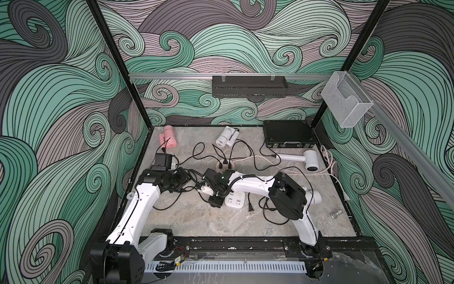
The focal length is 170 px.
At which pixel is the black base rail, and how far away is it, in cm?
(269, 248), 75.9 cm
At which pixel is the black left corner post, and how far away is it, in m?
(133, 88), 1.015 m
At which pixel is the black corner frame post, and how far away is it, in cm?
(318, 118), 119.2 cm
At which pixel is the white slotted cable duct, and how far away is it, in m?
(209, 267), 0.709 m
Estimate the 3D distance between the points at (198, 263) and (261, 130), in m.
0.857
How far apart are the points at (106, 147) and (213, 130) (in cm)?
63.3
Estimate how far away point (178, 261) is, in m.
0.709
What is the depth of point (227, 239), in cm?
78.0
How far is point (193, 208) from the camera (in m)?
0.865
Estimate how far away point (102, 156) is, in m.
0.802
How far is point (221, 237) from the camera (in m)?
0.784
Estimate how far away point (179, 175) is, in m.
0.721
